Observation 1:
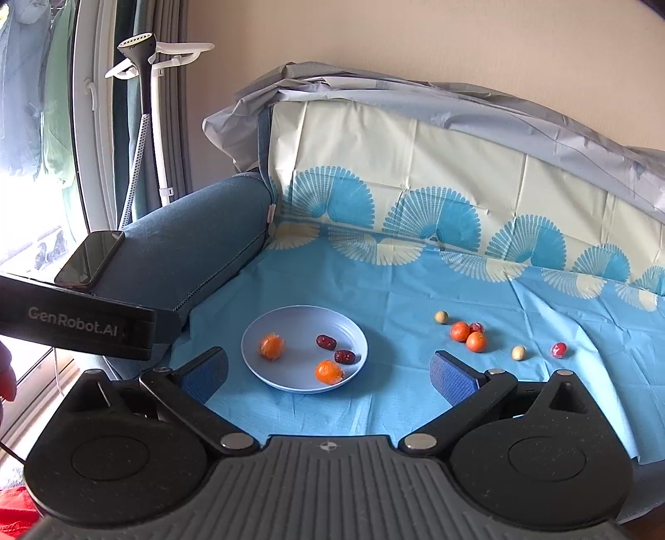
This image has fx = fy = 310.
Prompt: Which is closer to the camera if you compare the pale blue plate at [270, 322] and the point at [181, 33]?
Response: pale blue plate at [270, 322]

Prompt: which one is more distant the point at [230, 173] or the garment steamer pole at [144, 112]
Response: point at [230, 173]

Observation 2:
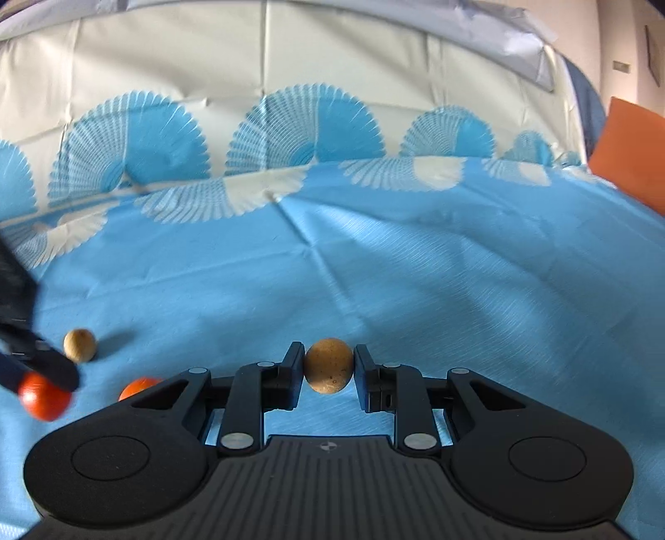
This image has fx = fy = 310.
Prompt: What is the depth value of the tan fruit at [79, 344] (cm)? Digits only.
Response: 16.1

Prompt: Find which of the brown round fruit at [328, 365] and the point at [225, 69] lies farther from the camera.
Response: point at [225, 69]

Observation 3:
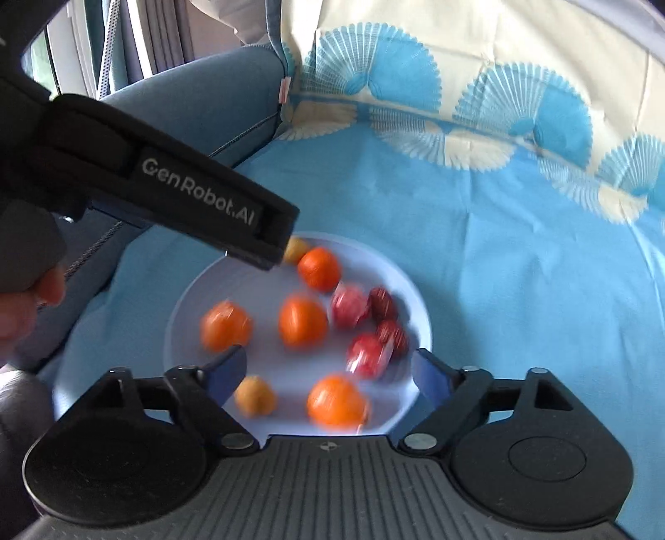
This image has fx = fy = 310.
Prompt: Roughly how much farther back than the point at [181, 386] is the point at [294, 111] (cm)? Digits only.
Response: 45.7

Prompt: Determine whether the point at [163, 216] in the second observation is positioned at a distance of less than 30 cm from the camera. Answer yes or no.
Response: no

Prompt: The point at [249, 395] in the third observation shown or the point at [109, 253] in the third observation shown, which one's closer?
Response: point at [249, 395] in the third observation shown

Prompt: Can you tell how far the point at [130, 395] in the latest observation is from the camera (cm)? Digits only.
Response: 6.7

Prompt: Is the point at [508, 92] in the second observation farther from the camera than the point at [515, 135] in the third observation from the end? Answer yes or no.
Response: no

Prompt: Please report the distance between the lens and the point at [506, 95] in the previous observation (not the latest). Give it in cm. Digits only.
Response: 55.3

